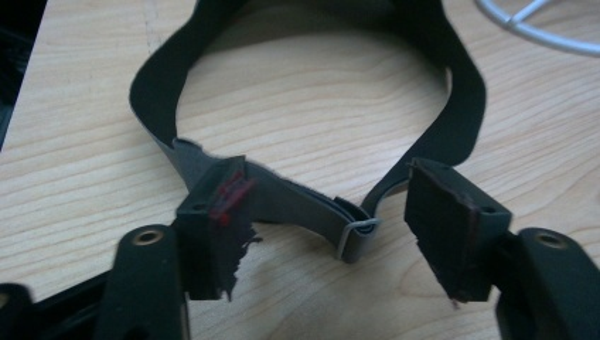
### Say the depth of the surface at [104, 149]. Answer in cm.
Approximately 15.4 cm.

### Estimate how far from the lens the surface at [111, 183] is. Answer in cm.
It's roughly 14.2 cm from the lens.

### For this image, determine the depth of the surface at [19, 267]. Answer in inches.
4.7 in from the camera.

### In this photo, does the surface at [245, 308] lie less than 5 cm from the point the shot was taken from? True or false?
False

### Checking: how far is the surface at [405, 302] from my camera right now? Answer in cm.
Around 10.7 cm.

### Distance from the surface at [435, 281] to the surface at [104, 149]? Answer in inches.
Roughly 6.4 in in a straight line.

